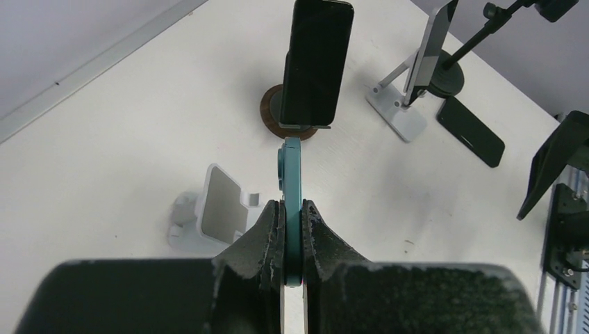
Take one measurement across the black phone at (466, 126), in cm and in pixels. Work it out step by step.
Real size ≈ 14.7 cm
Edges: (442, 106), (501, 157)
Size in the image = √((501 − 442)² + (157 − 106)²) = 78 px
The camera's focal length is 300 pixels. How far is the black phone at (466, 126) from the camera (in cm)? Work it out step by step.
Distance = focal length × real size / size in the image = 300 × 14.7 / 78 = 56.5 cm
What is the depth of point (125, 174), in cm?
34.9
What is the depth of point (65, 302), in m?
0.032
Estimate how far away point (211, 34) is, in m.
0.459
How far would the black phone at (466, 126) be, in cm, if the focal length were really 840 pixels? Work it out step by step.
Distance = focal length × real size / size in the image = 840 × 14.7 / 78 = 158.3 cm
